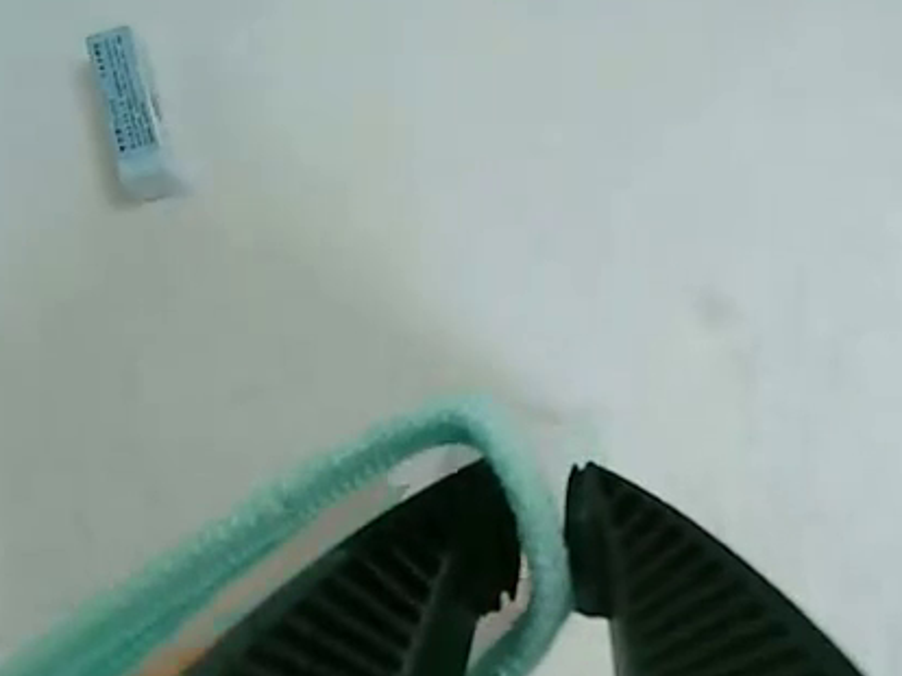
The object referred to as the small blue eraser is roughly 6 cm long.
To grasp the small blue eraser, the gripper must open about 2 cm.
